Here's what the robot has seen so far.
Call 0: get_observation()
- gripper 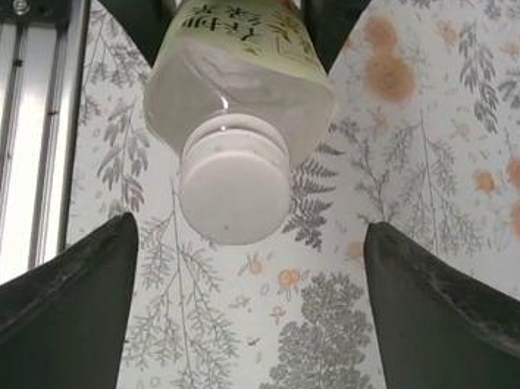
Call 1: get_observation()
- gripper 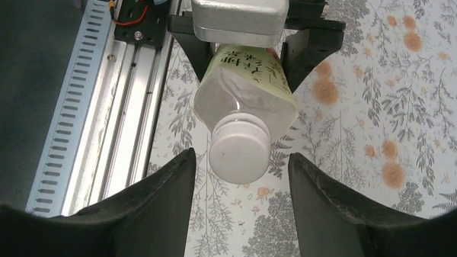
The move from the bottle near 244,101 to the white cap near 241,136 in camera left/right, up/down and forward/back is 2 mm to the left, 18 mm down and 28 mm back.
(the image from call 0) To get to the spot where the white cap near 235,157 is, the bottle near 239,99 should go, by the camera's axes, 0 mm to the left, 18 mm down and 28 mm back.
